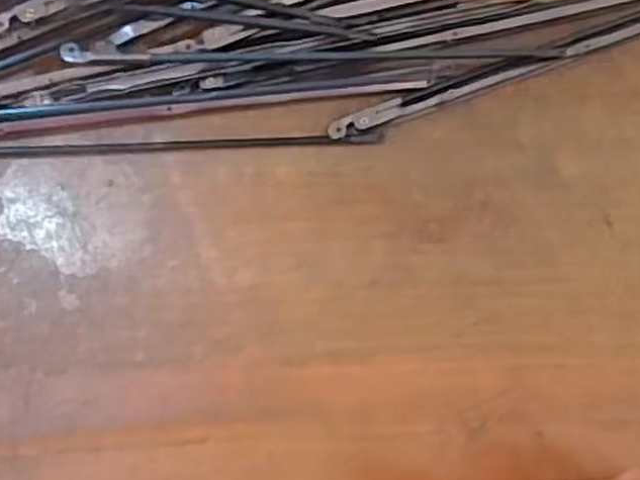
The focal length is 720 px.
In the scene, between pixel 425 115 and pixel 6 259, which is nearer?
pixel 6 259

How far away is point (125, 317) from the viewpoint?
23.2 centimetres

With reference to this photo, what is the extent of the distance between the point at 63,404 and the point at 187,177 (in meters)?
0.085

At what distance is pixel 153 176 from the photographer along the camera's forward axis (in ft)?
0.790

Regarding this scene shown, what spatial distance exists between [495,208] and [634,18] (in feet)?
0.290

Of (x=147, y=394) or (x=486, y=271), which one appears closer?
(x=147, y=394)

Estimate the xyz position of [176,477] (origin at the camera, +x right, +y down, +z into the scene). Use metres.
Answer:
(-0.047, 0.077, 0.229)

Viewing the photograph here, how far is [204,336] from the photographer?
0.235 metres

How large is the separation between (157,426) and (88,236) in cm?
6.6

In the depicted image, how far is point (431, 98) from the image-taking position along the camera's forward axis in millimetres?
257

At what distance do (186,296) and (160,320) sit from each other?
0.012 metres

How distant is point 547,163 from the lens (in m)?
0.266

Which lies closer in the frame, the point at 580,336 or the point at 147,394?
the point at 147,394

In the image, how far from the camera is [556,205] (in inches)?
10.37

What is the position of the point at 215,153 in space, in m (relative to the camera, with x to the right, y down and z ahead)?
(-0.036, -0.030, 0.247)

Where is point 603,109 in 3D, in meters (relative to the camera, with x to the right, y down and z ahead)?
(0.101, -0.047, 0.272)

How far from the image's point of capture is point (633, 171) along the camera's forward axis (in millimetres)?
270

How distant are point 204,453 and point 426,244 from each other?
0.336 feet

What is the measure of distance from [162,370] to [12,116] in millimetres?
96

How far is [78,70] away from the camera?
0.757 ft

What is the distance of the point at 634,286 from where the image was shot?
0.869 feet
